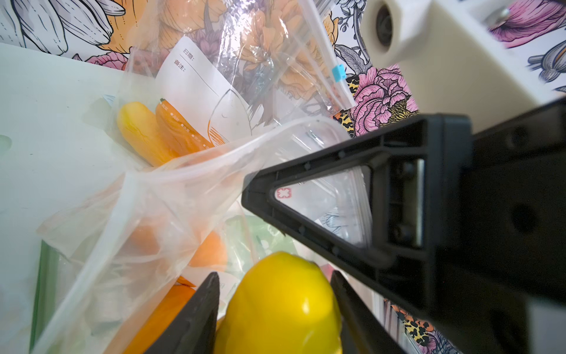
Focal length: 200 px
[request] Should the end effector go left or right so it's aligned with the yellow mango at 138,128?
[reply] left
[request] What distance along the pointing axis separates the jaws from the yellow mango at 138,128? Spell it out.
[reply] twenty-three centimetres
